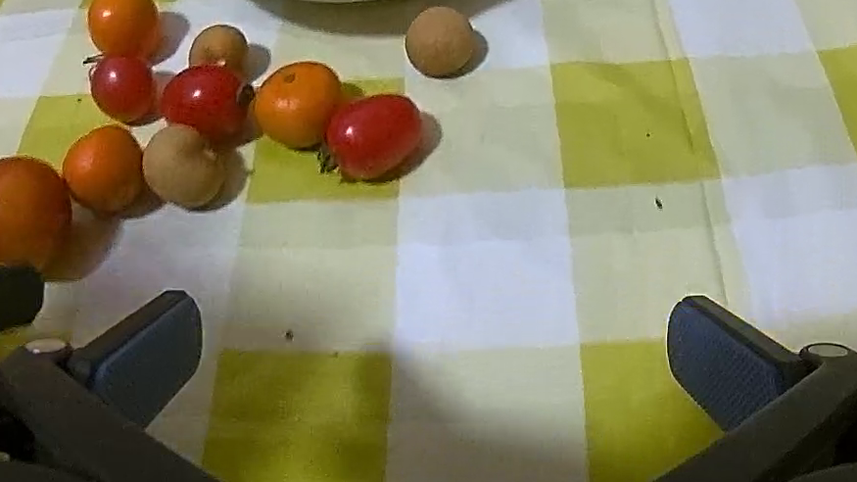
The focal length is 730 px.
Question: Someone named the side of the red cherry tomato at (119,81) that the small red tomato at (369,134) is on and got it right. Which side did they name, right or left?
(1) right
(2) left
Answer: 1

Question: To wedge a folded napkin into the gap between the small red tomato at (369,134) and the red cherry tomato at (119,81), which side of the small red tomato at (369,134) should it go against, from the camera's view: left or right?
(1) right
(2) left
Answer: 2

